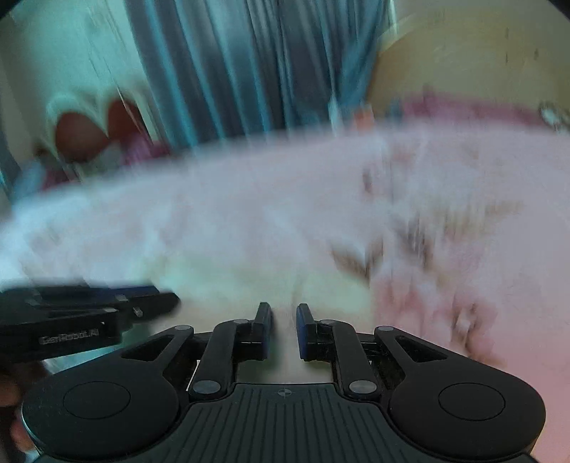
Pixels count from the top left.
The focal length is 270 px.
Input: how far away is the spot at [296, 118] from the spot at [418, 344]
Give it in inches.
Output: 55.5
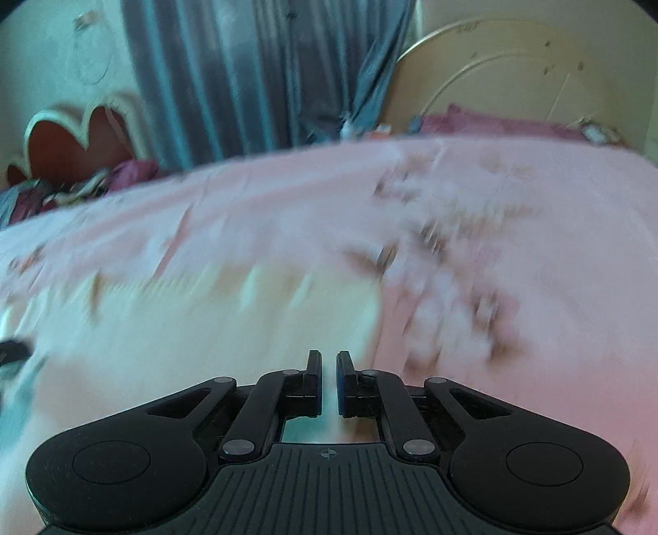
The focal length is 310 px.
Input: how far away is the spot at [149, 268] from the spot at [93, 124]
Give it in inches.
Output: 67.6
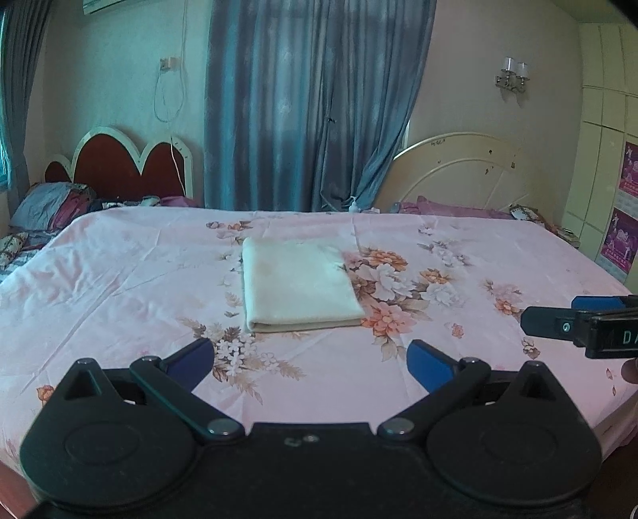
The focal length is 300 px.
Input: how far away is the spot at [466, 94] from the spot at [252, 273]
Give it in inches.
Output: 85.0
